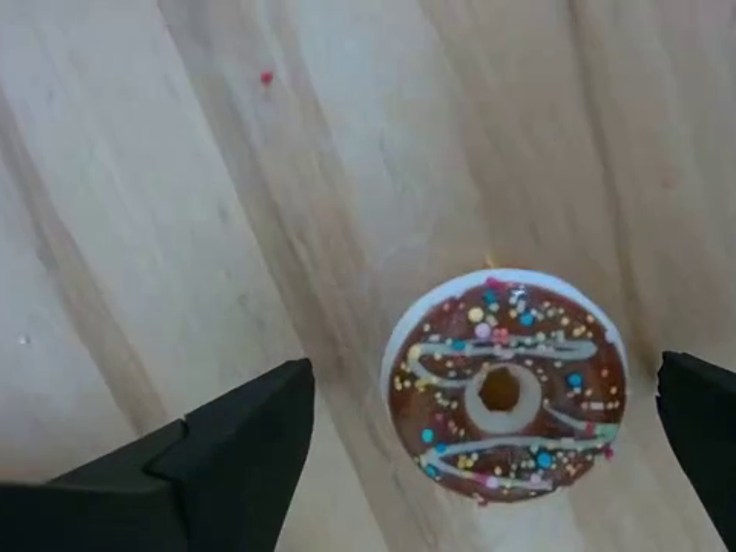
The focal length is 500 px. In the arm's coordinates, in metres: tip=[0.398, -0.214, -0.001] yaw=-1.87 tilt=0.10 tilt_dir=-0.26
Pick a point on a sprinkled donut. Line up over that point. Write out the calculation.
Sprinkled donut: at (505, 361)
Spot straight below the gripper: (482, 367)
Error right in the picture ≈ 0.002 m
Error up in the picture ≈ 0.009 m
Picture right, in the arm's axes = (cos(yaw), sin(yaw)) = (cos(-1.87), sin(-1.87)) = (-0.295, -0.956)
Picture up, in the arm's axes = (-sin(yaw), cos(yaw)) = (0.956, -0.295)
Move = error right · picture right + error up · picture up = 0.002 · (-0.295, -0.956) + 0.009 · (0.956, -0.295) = (0.008, -0.005) m
Goal = tip + move = (0.398, -0.214) + (0.008, -0.005) = (0.406, -0.219) m
Distance to move = √(0.008² + (-0.005)²) = 0.009 m
Already lined up (within 0.02 m)? 0.009 < 0.02, so yes
